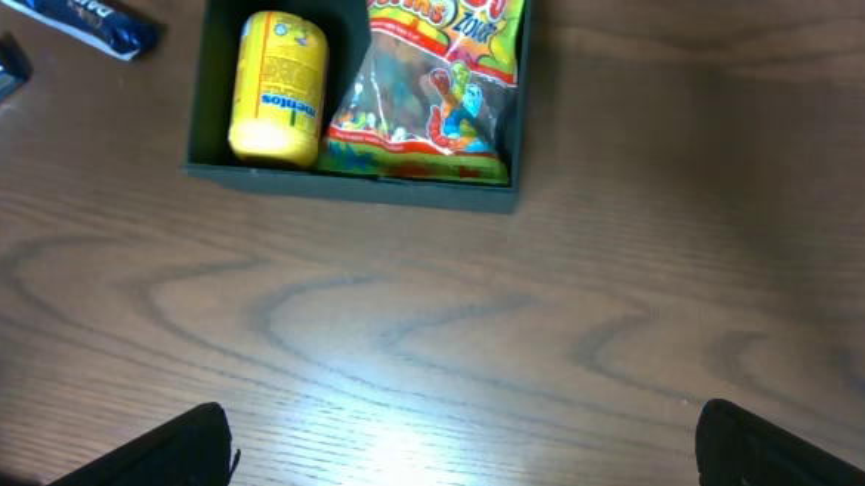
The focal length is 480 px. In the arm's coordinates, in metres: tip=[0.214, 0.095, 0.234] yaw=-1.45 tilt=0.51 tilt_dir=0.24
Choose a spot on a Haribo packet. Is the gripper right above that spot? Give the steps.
Haribo packet: at (422, 111)
Spot straight below the gripper: (479, 341)
Offset right in the picture ≈ -0.038 m
Offset up in the picture ≈ 0.152 m
Picture right, in the arm's axes = (cos(yaw), sin(yaw)) = (cos(-1.45), sin(-1.45)) = (0.121, -0.993)
Picture up, in the arm's axes = (-sin(yaw), cos(yaw)) = (0.993, 0.121)
Move = offset right · picture right + offset up · picture up = -0.038 · (0.121, -0.993) + 0.152 · (0.993, 0.121) = (0.146, 0.056) m
Target = tip + move = (0.214, 0.095) + (0.146, 0.056) = (0.360, 0.151) m
Length of the move = √(0.146² + 0.056²) = 0.156 m
Lined up (within 0.02 m)? 0.156 ≥ 0.02, so no
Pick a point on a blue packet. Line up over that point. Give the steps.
Blue packet: at (107, 28)
Spot straight below the gripper: (479, 341)
Offset right in the picture ≈ -0.271 m
Offset up in the picture ≈ 0.223 m
Picture right, in the arm's axes = (cos(yaw), sin(yaw)) = (cos(-1.45), sin(-1.45)) = (0.121, -0.993)
Picture up, in the arm's axes = (-sin(yaw), cos(yaw)) = (0.993, 0.121)
Move = offset right · picture right + offset up · picture up = -0.271 · (0.121, -0.993) + 0.223 · (0.993, 0.121) = (0.189, 0.296) m
Target = tip + move = (0.214, 0.095) + (0.189, 0.296) = (0.403, 0.391) m
Length of the move = √(0.189² + 0.296²) = 0.351 m
Already lined up (within 0.02 m)? 0.351 ≥ 0.02, so no
